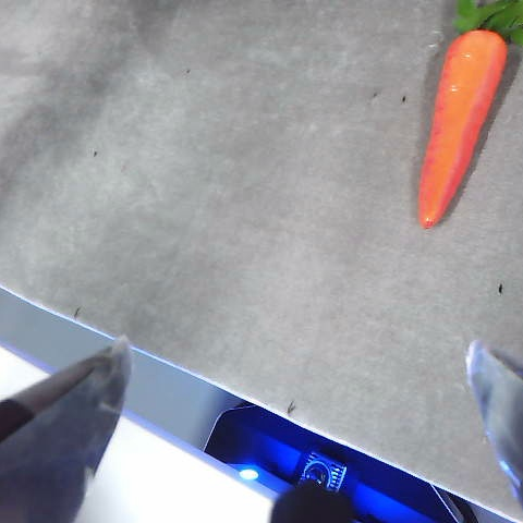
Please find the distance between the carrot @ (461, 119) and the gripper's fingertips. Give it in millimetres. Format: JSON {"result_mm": 257}
